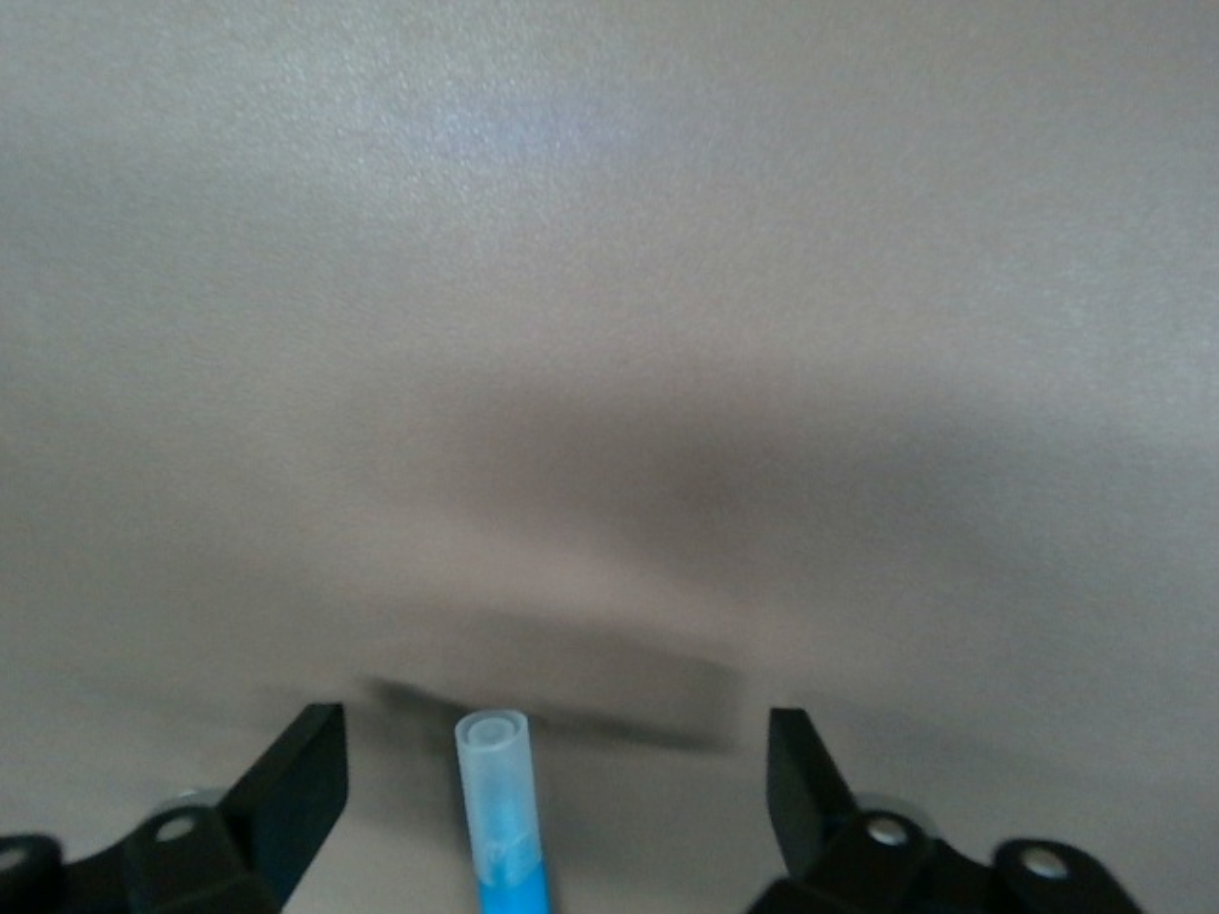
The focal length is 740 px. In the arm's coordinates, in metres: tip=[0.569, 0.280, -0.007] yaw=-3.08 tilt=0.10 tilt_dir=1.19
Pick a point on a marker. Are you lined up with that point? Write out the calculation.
Marker: at (492, 737)
Going straight down, the gripper lands at: (565, 728)
Offset right in the image ≈ -0.016 m
Offset up in the image ≈ 0.001 m
Image right, in the arm's axes = (cos(yaw), sin(yaw)) = (cos(-3.08), sin(-3.08)) = (-0.998, -0.062)
Image up, in the arm's axes = (-sin(yaw), cos(yaw)) = (0.062, -0.998)
Move = offset right × image right + offset up × image up = -0.016 × (-0.998, -0.062) + 0.001 × (0.062, -0.998) = (0.016, 0.000) m
Goal = tip + move = (0.569, 0.280) + (0.016, 0.000) = (0.585, 0.280) m
Length of the move = √(0.016² + 0.000²) = 0.016 m
Lined up (within 0.02 m)? 0.016 < 0.02, so yes
